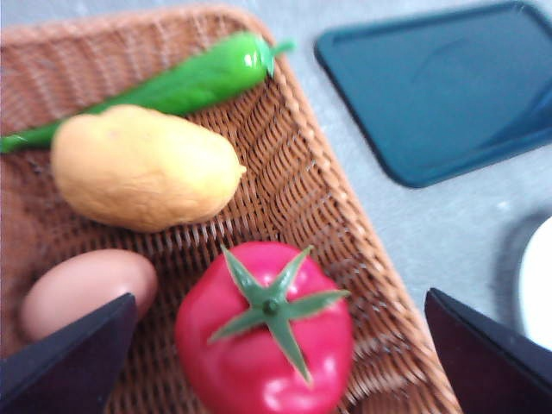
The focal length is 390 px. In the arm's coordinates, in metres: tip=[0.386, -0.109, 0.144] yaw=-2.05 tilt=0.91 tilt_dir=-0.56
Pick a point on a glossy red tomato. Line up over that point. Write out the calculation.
Glossy red tomato: pixel (265, 337)
Going straight down, the gripper lands at: (275, 328)
Offset right in the picture: about -0.004 m
Offset up in the picture: about -0.003 m
Picture right, in the arm's axes = (cos(yaw), sin(yaw)) = (cos(-2.05), sin(-2.05)) = (-0.461, -0.887)
Picture up, in the arm's axes = (-sin(yaw), cos(yaw)) = (0.887, -0.461)
Move = offset right * picture right + offset up * picture up = -0.004 * (-0.461, -0.887) + (-0.003) * (0.887, -0.461) = (-0.001, 0.005) m
Goal = tip + move = (0.386, -0.109) + (-0.001, 0.005) = (0.385, -0.104) m
Distance to move = sqrt((-0.001)^2 + 0.005^2) = 0.005 m
Lined up already (within 0.02 m)? 0.005 < 0.02, so yes
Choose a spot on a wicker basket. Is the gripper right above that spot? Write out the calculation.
Wicker basket: pixel (310, 189)
Going straight down, the gripper lands at: (275, 328)
Offset right in the picture: about 0.021 m
Offset up in the picture: about 0.084 m
Picture right, in the arm's axes = (cos(yaw), sin(yaw)) = (cos(-2.05), sin(-2.05)) = (-0.461, -0.887)
Picture up, in the arm's axes = (-sin(yaw), cos(yaw)) = (0.887, -0.461)
Move = offset right * picture right + offset up * picture up = 0.021 * (-0.461, -0.887) + 0.084 * (0.887, -0.461) = (0.065, -0.057) m
Goal = tip + move = (0.386, -0.109) + (0.065, -0.057) = (0.451, -0.166) m
Distance to move = sqrt(0.065^2 + (-0.057)^2) = 0.086 m
Lined up (within 0.02 m)? 0.086 >= 0.02, so no
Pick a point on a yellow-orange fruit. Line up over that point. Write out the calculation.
Yellow-orange fruit: pixel (141, 168)
Going straight down, the gripper lands at: (275, 328)
Offset right in the picture: about -0.065 m
Offset up in the picture: about 0.075 m
Picture right, in the arm's axes = (cos(yaw), sin(yaw)) = (cos(-2.05), sin(-2.05)) = (-0.461, -0.887)
Picture up, in the arm's axes = (-sin(yaw), cos(yaw)) = (0.887, -0.461)
Move = offset right * picture right + offset up * picture up = -0.065 * (-0.461, -0.887) + 0.075 * (0.887, -0.461) = (0.096, 0.023) m
Goal = tip + move = (0.386, -0.109) + (0.096, 0.023) = (0.482, -0.086) m
Distance to move = sqrt(0.096^2 + 0.023^2) = 0.099 m
Lined up already (within 0.02 m)? 0.099 >= 0.02, so no
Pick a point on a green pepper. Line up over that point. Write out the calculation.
Green pepper: pixel (173, 87)
Going straight down, the gripper lands at: (275, 328)
Offset right in the picture: about -0.061 m
Offset up in the picture: about 0.146 m
Picture right, in the arm's axes = (cos(yaw), sin(yaw)) = (cos(-2.05), sin(-2.05)) = (-0.461, -0.887)
Picture up, in the arm's axes = (-sin(yaw), cos(yaw)) = (0.887, -0.461)
Move = offset right * picture right + offset up * picture up = -0.061 * (-0.461, -0.887) + 0.146 * (0.887, -0.461) = (0.158, -0.013) m
Goal = tip + move = (0.386, -0.109) + (0.158, -0.013) = (0.544, -0.122) m
Distance to move = sqrt(0.158^2 + (-0.013)^2) = 0.159 m
Lined up already (within 0.02 m)? 0.159 >= 0.02, so no
